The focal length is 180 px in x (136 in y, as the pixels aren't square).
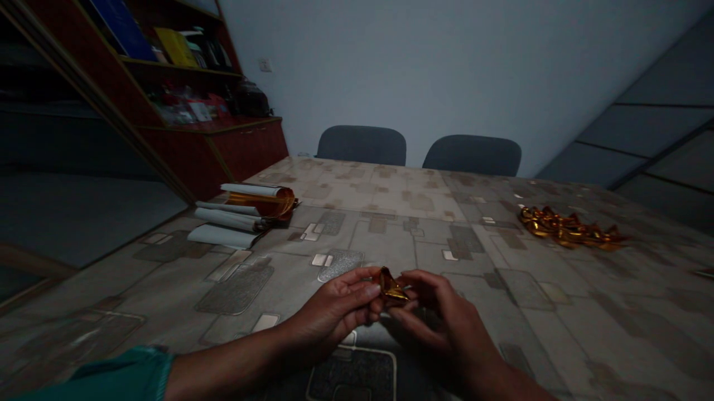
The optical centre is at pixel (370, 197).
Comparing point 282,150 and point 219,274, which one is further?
point 282,150

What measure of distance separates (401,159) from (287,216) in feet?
2.03

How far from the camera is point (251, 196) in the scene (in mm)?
407

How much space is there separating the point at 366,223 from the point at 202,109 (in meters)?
1.55

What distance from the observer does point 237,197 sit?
1.331 ft

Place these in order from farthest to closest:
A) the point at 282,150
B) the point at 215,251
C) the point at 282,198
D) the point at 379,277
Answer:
the point at 282,150
the point at 282,198
the point at 215,251
the point at 379,277

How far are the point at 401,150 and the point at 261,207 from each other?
651mm

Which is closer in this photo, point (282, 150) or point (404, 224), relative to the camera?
point (404, 224)

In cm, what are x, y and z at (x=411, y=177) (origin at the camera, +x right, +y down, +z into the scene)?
(15.2, -9.9, 64.8)

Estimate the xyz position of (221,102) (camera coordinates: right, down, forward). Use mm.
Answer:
(-1119, -952, 1318)

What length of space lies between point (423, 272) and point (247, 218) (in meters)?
0.31

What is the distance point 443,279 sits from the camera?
0.594 feet

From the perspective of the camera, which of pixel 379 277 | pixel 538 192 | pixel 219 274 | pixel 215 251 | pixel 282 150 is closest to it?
pixel 379 277

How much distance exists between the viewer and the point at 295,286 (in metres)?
0.26

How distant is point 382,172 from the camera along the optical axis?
67.2 cm

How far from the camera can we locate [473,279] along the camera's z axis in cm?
29.8

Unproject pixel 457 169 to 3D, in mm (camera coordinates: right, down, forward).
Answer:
(376, -165, 762)

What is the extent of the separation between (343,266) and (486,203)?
47.6 cm

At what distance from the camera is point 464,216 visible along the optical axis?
46.4cm

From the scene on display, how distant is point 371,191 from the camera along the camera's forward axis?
536 mm

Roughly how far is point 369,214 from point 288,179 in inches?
12.81

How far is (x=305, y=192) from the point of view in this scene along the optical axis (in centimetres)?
50.7

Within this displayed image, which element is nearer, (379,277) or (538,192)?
(379,277)
